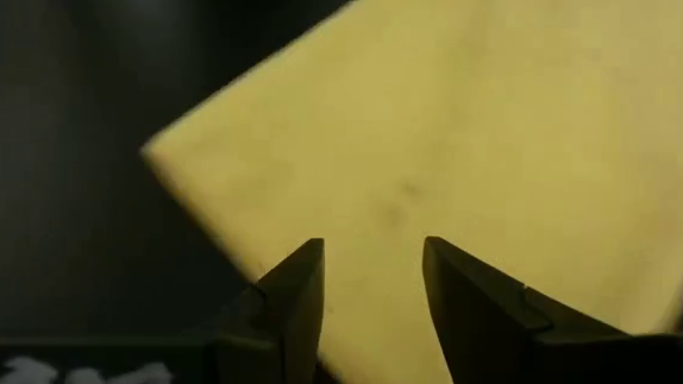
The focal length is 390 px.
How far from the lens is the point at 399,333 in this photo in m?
0.14

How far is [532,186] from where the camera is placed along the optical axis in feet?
0.55

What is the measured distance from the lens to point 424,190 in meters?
0.17

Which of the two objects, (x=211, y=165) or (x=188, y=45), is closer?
(x=211, y=165)

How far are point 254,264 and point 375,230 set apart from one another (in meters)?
0.05

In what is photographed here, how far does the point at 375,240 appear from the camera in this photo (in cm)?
15.4

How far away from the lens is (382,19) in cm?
21.4

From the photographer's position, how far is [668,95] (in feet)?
0.63

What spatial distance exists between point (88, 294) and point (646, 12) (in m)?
0.31

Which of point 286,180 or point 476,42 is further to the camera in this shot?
point 476,42

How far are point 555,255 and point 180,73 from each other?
19.3 cm

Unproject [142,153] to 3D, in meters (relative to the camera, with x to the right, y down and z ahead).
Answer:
(-0.091, -0.017, 0.173)

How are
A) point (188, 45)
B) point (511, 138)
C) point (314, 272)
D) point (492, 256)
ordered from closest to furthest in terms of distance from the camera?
point (314, 272)
point (492, 256)
point (511, 138)
point (188, 45)

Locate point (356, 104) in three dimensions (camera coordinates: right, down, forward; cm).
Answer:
(0.7, -4.3, 18.6)

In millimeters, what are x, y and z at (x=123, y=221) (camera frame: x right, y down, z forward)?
(-90, 12, 158)

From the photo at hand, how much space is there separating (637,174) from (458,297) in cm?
14.1

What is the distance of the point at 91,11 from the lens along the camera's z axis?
0.22 m

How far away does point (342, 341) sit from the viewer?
137mm

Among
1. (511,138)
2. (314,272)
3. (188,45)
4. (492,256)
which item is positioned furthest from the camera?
(188,45)

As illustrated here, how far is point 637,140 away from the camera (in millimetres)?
178

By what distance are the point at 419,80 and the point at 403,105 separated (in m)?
0.02

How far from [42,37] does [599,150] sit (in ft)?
0.96

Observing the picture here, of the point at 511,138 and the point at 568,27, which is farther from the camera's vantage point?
the point at 568,27
